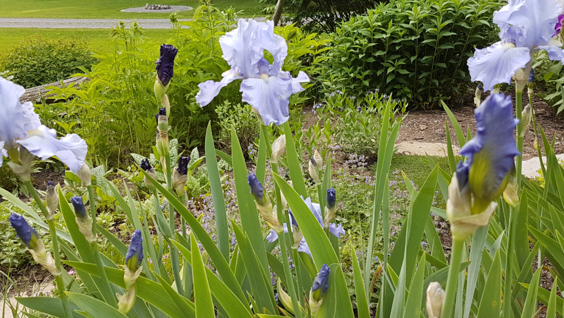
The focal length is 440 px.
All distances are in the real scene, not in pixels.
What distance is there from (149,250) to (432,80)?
4064 mm

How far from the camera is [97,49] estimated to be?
10.3 metres

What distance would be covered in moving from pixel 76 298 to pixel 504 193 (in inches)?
29.3

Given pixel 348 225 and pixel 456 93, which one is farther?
pixel 456 93

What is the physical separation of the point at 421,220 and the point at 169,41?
2.85 metres

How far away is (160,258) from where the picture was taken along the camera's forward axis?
48.1 inches

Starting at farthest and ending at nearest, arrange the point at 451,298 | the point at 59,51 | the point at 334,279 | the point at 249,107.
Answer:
1. the point at 59,51
2. the point at 249,107
3. the point at 334,279
4. the point at 451,298

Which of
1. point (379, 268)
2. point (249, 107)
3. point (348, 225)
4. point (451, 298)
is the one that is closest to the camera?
point (451, 298)

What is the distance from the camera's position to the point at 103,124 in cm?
349

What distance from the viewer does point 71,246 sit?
83.5 inches

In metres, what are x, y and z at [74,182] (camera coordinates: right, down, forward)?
(-1.26, 0.14, 2.67)

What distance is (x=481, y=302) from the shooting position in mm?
839

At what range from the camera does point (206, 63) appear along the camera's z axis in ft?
11.8

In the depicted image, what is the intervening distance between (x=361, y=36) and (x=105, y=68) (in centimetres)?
264

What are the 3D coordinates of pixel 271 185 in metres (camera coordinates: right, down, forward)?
(-0.06, 0.16, 2.59)

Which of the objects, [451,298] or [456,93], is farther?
[456,93]

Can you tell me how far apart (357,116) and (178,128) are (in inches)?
58.2

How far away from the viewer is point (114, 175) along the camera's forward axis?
3.46 metres

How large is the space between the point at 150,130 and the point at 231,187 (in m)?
0.91

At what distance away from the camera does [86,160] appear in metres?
3.23

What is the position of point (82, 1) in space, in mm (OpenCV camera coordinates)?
(-9834, -7762, 21382)

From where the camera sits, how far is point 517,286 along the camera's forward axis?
1162 mm

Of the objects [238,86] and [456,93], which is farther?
[456,93]
